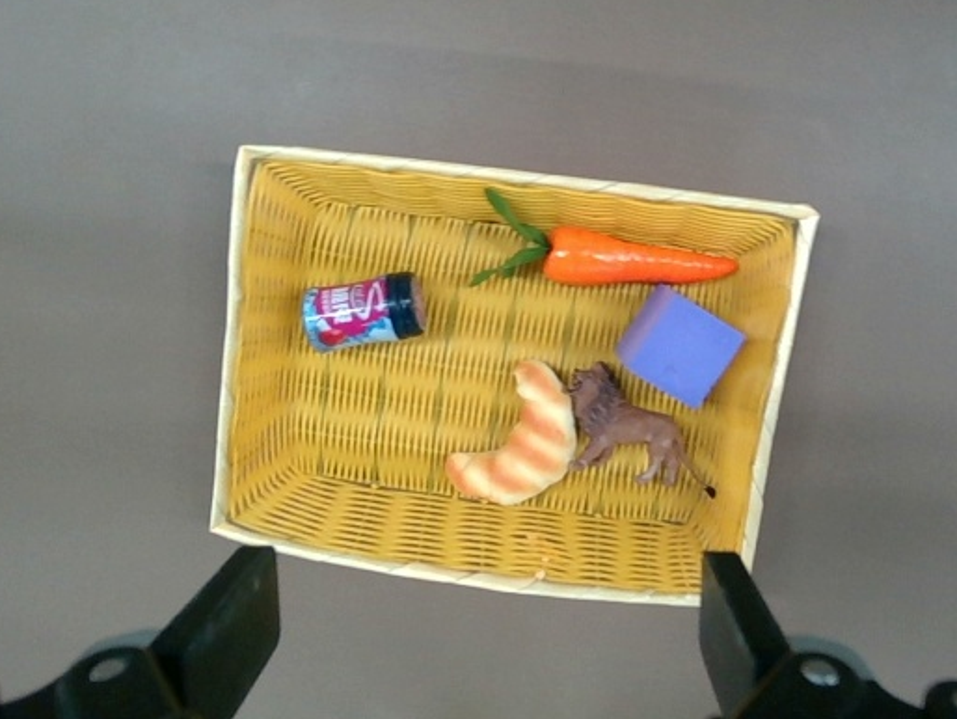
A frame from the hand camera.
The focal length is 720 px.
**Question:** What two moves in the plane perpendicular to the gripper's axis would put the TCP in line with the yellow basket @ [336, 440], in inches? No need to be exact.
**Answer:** It's 6 in left and 4 in down in the gripper's frame.

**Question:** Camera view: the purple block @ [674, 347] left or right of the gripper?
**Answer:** right

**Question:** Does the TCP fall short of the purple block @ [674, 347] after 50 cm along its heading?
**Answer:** no

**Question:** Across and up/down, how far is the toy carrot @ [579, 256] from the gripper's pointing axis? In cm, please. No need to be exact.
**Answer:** To center the toy carrot @ [579, 256] on the tool axis, the gripper moves 4 cm right and 5 cm up.

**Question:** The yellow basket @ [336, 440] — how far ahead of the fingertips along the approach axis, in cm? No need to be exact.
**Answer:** Estimated 40 cm.

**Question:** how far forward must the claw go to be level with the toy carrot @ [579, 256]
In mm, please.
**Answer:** Looks like 355 mm.

